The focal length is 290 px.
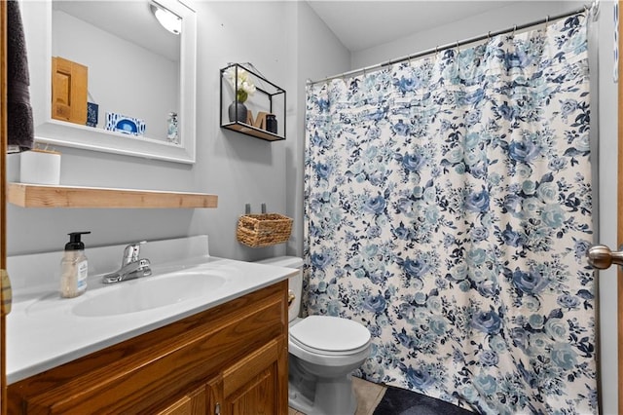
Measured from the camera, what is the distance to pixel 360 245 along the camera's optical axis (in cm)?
188

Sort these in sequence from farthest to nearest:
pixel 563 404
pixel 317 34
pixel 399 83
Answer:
pixel 317 34, pixel 399 83, pixel 563 404

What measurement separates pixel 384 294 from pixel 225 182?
3.81 feet

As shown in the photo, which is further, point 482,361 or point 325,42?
point 325,42

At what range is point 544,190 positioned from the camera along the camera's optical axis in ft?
4.59

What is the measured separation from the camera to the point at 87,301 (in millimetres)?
823

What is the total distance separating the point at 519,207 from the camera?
1434mm

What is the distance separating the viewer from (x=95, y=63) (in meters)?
1.05

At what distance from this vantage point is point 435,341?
1669 millimetres

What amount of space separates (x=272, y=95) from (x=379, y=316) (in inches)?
61.1

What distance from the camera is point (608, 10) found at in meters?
1.07

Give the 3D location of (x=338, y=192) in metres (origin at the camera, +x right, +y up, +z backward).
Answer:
(0.18, 0.10, -1.95)

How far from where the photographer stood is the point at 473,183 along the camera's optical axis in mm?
1571

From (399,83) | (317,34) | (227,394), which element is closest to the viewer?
(227,394)

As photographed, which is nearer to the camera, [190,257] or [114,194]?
[114,194]

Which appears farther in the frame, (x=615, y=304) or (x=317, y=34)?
(x=317, y=34)

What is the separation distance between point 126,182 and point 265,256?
90 centimetres

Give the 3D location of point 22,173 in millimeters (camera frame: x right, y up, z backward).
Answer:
(-837, 97, -844)

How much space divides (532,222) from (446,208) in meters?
0.40

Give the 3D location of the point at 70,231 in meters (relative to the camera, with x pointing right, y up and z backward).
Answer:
(-0.80, -0.08, -0.97)

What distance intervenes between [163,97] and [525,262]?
1852mm

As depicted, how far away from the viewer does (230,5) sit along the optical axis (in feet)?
5.13

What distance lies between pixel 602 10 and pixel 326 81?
136 cm
